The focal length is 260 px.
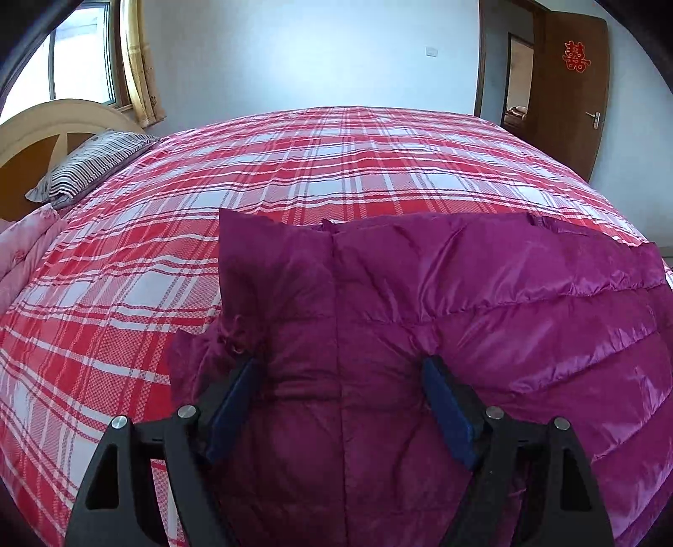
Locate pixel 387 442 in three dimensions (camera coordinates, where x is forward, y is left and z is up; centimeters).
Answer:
(9.8, -2.1, -6.6)

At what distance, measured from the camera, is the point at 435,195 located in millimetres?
290

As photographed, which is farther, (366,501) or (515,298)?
(515,298)

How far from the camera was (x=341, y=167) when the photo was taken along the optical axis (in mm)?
360

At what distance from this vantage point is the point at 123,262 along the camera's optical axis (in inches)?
8.91

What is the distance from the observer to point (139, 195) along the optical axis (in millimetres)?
370

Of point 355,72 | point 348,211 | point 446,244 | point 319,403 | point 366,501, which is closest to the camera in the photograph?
point 366,501

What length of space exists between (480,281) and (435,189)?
0.22 meters

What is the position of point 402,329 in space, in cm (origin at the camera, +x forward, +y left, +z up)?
(12.8, -3.2, -1.9)

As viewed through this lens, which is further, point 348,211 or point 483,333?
point 348,211

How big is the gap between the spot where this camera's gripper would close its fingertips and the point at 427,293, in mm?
57

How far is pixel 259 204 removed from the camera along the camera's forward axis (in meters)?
0.30

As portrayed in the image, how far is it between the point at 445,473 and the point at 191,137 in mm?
1135

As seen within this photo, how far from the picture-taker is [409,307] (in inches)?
5.15

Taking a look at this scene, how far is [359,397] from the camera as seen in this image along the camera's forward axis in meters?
0.11

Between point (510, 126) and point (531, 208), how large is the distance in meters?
4.36

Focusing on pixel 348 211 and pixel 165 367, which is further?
pixel 348 211

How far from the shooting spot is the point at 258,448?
0.10 meters

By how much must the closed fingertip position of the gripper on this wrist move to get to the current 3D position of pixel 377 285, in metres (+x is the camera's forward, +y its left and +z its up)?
(0.004, -0.021, 0.038)

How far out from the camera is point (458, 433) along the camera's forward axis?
0.07 m

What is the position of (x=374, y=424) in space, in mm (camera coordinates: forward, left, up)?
(104, -16, -59)

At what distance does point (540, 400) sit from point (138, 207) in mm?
541

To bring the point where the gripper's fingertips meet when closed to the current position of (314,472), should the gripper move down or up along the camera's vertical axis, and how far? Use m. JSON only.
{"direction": "down", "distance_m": 0.043}

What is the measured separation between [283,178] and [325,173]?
61 mm

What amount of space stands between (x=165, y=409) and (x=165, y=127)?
2057 mm

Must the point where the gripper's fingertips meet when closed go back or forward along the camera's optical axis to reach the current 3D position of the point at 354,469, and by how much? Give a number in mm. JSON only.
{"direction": "back", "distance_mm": 39}

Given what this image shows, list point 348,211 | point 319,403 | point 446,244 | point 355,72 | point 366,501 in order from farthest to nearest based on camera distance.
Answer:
point 355,72 > point 348,211 > point 446,244 > point 319,403 > point 366,501
